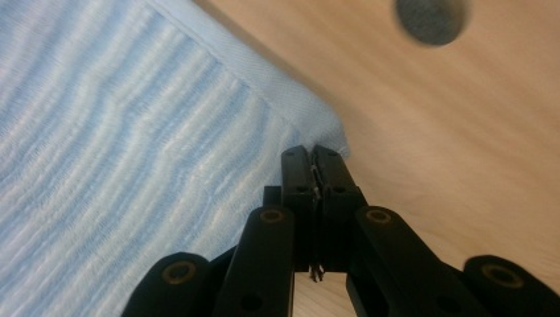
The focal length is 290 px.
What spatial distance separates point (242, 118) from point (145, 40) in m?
0.068

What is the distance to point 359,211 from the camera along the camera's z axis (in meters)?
0.074

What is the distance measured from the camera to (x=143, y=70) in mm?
158

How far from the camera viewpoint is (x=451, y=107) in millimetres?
183

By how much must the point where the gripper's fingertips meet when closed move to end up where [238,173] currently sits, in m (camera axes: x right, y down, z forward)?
(-0.032, 0.002, 0.049)

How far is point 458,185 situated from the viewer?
18.2 centimetres

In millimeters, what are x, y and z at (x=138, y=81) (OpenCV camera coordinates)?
(-78, -43, 158)

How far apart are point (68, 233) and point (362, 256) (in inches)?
6.53

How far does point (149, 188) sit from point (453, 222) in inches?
7.29

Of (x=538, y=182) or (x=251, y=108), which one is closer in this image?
(x=251, y=108)

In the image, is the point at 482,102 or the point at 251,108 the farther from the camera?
the point at 482,102

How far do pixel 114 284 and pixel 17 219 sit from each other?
6.5cm

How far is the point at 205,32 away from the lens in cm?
16.0

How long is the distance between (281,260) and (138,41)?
6.03 inches

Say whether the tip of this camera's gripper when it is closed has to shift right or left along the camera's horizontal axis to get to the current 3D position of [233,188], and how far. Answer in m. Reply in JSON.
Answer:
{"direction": "left", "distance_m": 0.035}

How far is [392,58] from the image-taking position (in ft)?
0.595

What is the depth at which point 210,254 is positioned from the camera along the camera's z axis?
16.1 cm

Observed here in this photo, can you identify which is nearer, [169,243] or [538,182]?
[169,243]

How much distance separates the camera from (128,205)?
16.0cm

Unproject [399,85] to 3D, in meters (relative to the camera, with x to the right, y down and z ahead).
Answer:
(0.076, -0.046, 0.181)

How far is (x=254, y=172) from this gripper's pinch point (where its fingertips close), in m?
0.053

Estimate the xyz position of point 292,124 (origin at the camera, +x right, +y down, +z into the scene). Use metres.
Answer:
(0.007, -0.019, 0.161)

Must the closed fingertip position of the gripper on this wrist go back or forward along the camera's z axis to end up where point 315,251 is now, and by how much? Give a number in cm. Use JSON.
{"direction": "back", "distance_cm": 2.8}

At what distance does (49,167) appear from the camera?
0.513 ft
